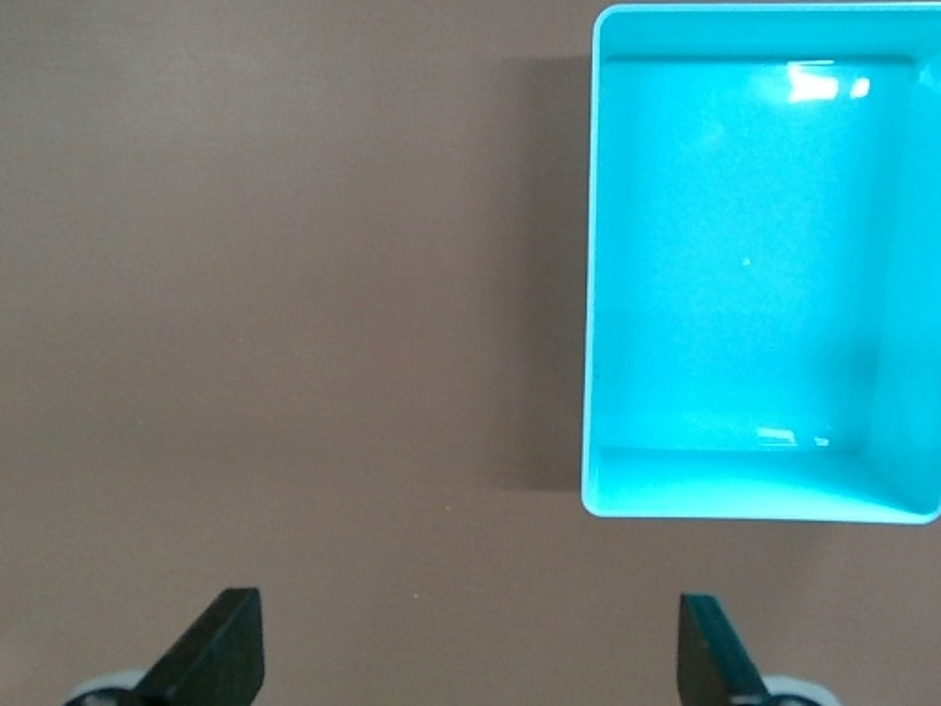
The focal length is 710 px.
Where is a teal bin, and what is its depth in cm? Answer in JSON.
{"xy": [798, 156], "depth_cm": 51.9}
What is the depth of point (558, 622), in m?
0.620
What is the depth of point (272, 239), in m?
0.552
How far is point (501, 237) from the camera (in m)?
0.543
